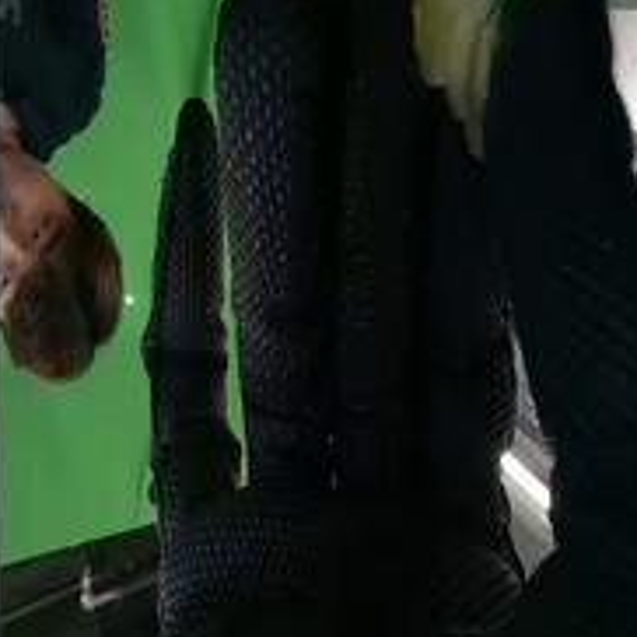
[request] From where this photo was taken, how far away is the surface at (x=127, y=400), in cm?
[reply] 144.8 cm
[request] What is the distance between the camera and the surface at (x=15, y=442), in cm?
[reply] 123.5 cm
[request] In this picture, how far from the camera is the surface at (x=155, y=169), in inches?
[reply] 49.7 in
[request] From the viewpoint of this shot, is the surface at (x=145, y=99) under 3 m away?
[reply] Yes
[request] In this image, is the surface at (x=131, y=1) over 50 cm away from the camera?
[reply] Yes
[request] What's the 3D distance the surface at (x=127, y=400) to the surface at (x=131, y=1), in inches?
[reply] 30.3 in
